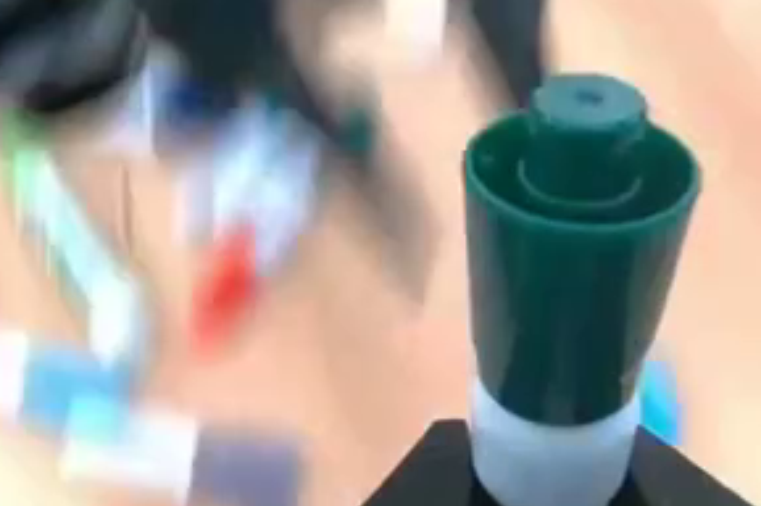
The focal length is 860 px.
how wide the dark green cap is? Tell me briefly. Around 0.7 inches, I'd say.
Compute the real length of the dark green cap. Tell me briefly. 1.2 inches, roughly.
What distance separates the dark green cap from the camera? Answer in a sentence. It's about 2.6 inches away.
